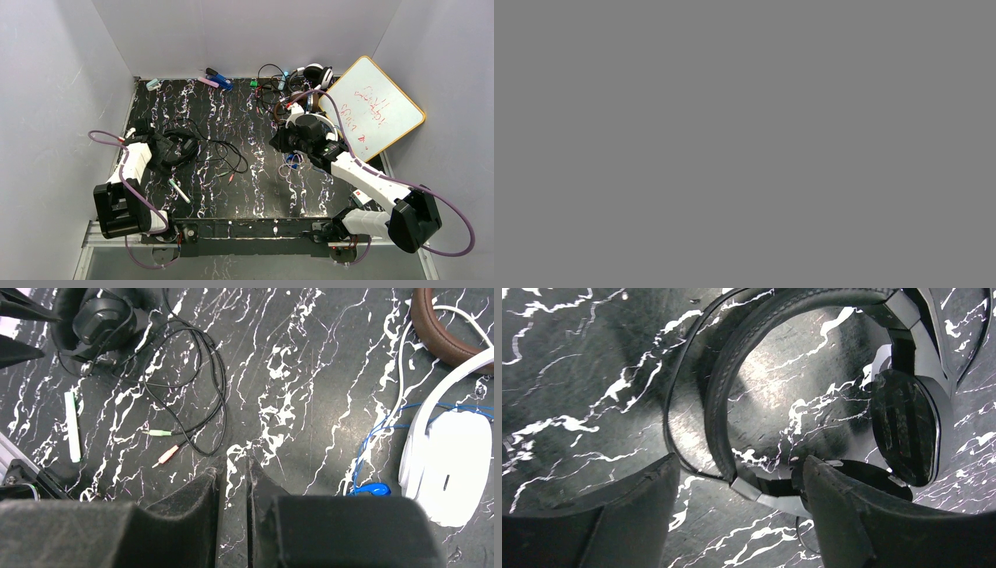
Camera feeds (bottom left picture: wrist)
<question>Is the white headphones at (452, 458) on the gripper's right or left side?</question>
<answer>right</answer>
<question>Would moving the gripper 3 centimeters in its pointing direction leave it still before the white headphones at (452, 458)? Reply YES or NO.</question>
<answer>NO.</answer>
